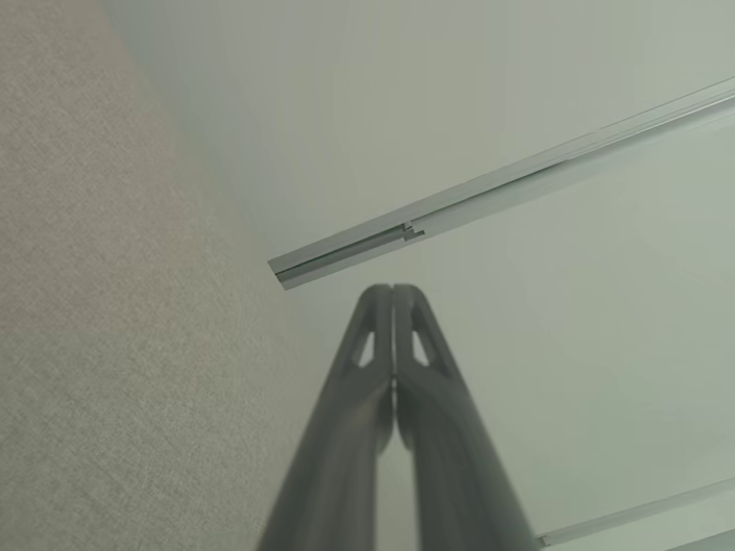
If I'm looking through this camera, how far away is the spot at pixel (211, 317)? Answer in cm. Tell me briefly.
Roughly 34.3 cm from the viewpoint.
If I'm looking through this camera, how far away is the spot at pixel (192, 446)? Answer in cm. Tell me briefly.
Roughly 27.9 cm from the viewpoint.
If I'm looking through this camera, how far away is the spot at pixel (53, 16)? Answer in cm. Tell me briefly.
Roughly 29.5 cm from the viewpoint.
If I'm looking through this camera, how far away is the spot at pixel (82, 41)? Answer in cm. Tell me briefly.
Roughly 31.6 cm from the viewpoint.
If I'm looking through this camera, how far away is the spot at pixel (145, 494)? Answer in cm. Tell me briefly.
Roughly 23.9 cm from the viewpoint.
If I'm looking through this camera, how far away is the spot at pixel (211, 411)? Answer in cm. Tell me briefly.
Roughly 30.4 cm from the viewpoint.
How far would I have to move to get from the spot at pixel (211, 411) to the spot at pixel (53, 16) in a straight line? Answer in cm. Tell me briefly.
~24.6 cm
